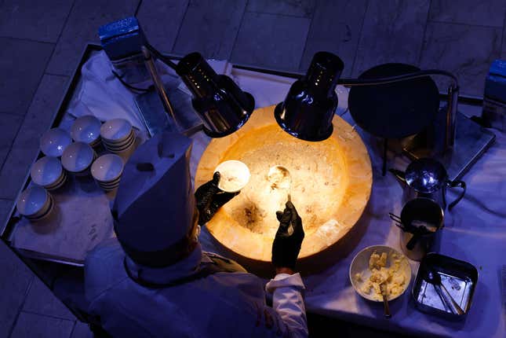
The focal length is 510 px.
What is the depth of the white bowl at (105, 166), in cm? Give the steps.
Endpoints: (90, 168), (123, 168)
Physical size ≈ 13.3 cm
Apparent size = 123 - 90 = 33 px
Distance = focal length × physical size / apparent size = 510 × 13.3 / 33 = 205.5 cm
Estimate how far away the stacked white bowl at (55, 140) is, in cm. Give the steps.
Endpoints: (64, 129), (44, 155)
Physical size ≈ 13.9 cm
Apparent size = √((64 - 44)² + (155 - 129)²) = 33 px
Distance = focal length × physical size / apparent size = 510 × 13.9 / 33 = 214.8 cm
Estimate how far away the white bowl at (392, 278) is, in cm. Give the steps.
Endpoints: (348, 274), (411, 273)
Physical size ≈ 22.3 cm
Apparent size = √((411 - 348)² + (274 - 273)²) = 63 px
Distance = focal length × physical size / apparent size = 510 × 22.3 / 63 = 180.5 cm
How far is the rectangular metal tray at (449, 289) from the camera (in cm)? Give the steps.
Endpoints: (415, 278), (473, 294)
Physical size ≈ 20.7 cm
Apparent size = √((473 - 415)² + (294 - 278)²) = 60 px
Distance = focal length × physical size / apparent size = 510 × 20.7 / 60 = 175.9 cm
